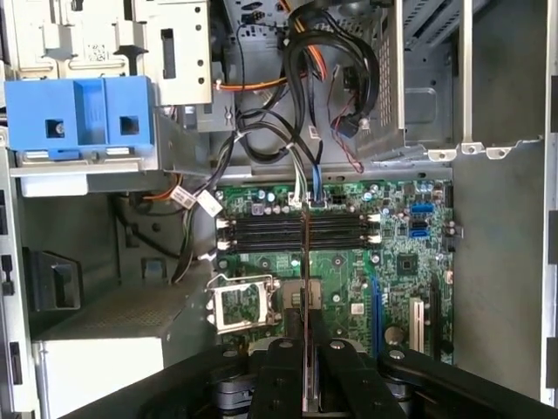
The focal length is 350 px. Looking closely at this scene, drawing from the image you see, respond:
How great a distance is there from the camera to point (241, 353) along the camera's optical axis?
0.109 meters

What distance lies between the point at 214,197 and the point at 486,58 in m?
0.272

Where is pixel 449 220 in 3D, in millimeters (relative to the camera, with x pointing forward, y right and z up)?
(349, 173, -7)

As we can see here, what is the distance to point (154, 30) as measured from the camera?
0.198 meters

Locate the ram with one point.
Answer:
(304,263)

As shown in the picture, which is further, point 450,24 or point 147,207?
point 147,207

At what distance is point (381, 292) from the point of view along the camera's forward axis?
0.358m

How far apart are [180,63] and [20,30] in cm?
9.5

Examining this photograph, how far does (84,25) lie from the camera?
0.198 metres

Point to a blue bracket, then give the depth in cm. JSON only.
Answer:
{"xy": [83, 118], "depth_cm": 19.9}

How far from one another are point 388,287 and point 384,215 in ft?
0.250

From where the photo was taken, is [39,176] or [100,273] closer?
[39,176]

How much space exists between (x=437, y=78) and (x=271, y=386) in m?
0.362

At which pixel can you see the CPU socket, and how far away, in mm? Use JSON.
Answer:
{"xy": [237, 305], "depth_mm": 361}

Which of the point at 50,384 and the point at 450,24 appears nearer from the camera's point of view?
the point at 50,384

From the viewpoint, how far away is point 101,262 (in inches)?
13.15

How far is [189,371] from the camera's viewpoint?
0.098m

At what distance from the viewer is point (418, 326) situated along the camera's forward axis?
34.7 centimetres

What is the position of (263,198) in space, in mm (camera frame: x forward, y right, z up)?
(349, -16, 15)

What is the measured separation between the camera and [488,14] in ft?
0.902
